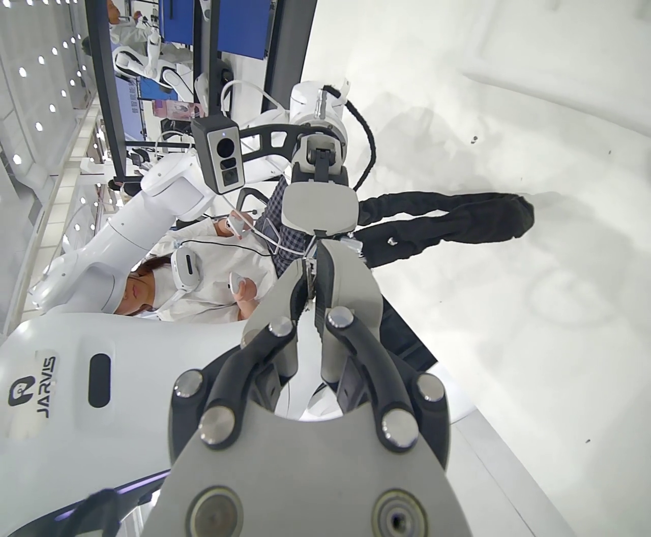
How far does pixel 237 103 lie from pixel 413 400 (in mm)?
2965

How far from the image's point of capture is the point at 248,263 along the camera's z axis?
0.927m

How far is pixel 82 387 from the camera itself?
0.943 ft

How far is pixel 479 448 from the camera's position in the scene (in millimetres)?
978

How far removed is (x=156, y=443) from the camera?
0.297 m

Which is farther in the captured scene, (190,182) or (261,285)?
(261,285)

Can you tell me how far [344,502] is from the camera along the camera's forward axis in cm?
4.5

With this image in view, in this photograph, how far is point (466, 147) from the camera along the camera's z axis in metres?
0.306

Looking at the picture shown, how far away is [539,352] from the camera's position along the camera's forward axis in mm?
275

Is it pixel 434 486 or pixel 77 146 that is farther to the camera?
pixel 77 146

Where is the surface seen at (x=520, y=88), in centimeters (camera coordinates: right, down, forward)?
(19.9, -17.2, 22.0)

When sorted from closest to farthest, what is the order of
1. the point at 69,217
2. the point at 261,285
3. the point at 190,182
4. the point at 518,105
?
the point at 518,105, the point at 190,182, the point at 261,285, the point at 69,217

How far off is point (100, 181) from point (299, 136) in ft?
17.823

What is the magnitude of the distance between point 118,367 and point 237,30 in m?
2.132

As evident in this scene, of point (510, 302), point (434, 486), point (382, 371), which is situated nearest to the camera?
point (434, 486)

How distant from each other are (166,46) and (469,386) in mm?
3140

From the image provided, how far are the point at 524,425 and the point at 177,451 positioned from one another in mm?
424

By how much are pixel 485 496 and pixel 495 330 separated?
48.94 inches

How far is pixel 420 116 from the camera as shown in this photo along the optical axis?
0.349m

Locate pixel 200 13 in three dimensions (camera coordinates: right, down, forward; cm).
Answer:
(-45.6, -95.5, 85.0)

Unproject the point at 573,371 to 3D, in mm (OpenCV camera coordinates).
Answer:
(284, 122, 248)

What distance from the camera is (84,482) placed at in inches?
9.48

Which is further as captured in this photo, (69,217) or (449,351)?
(69,217)
